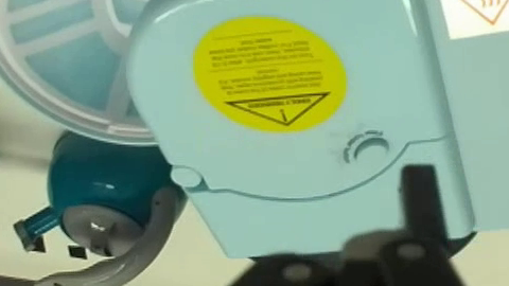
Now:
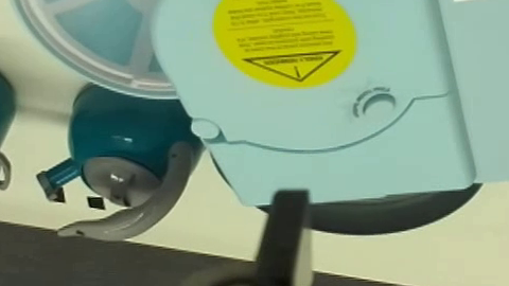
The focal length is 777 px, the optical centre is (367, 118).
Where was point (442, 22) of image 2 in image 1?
[438, 61]
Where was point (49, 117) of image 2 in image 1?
[28, 163]
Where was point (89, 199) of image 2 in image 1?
[70, 249]
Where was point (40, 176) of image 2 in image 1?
[18, 225]
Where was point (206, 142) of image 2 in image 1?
[187, 190]
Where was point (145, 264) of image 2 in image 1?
out of view
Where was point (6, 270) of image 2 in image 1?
out of view
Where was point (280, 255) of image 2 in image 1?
on the gripper
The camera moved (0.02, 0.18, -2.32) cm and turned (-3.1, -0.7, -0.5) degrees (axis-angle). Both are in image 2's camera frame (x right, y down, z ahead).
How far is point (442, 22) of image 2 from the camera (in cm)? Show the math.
In image 1: (438, 61)
Lens distortion: small
Corrected for the turn = (438, 61) rotated by (3.1, 0.7, 0.5) degrees = (449, 19)
Parallax in x = 449 − 442 = 7 px, too small to triangulate
Estimated depth ≈ 33.8 cm
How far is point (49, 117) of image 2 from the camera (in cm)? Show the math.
In image 1: (28, 163)
Lens distortion: small
Corrected for the turn = (28, 163) rotated by (3.1, 0.7, 0.5) degrees = (40, 118)
Parallax in x = 40 − 49 = -9 px, too small to triangulate
Estimated depth ≈ 73.4 cm
